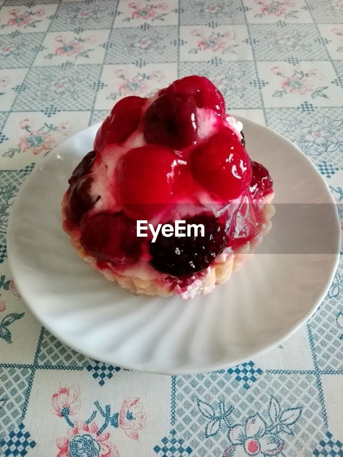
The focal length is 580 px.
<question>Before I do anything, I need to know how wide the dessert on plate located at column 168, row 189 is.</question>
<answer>9.0 centimetres</answer>
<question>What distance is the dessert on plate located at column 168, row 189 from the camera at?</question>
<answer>22.2 centimetres</answer>
